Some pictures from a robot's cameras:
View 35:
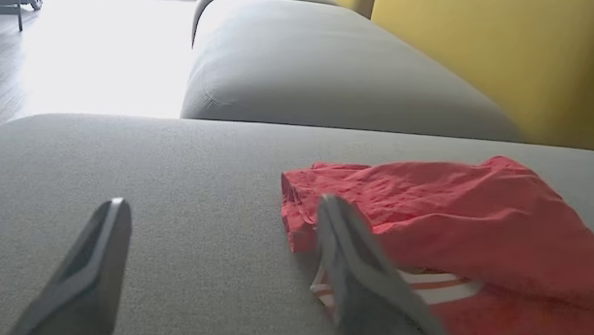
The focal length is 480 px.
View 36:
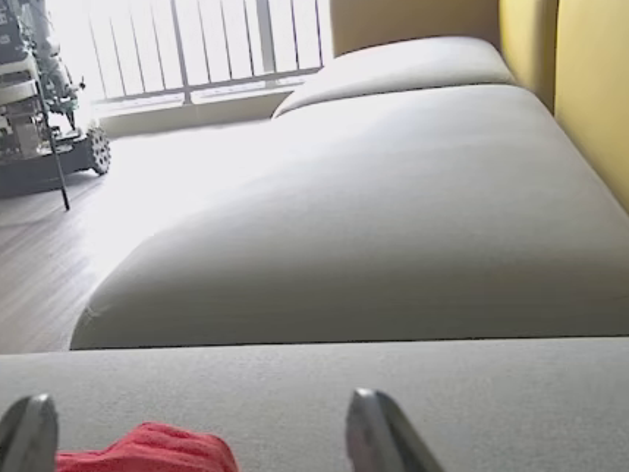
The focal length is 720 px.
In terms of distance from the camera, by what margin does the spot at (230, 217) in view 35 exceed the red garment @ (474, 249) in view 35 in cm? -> 5.3cm
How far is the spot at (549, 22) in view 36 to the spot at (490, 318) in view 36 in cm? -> 108.6cm
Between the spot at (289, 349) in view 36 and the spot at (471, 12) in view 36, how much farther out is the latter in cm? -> 201.9cm
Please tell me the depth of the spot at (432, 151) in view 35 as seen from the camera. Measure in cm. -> 55.0cm
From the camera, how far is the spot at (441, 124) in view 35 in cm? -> 81.9cm
